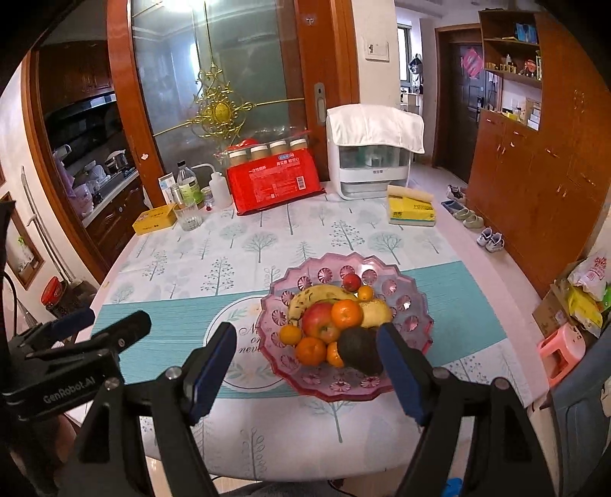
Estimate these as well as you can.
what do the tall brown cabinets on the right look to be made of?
wood
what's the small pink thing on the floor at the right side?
a plastic stool
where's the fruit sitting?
The fruit is in a pink bowl on the table.
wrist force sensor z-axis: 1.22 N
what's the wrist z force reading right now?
The wrist z-axis force reads 1.22 N.
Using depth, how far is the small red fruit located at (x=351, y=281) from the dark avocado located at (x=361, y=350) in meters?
approximately 0.152 meters
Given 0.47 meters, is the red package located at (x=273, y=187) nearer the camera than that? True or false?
false
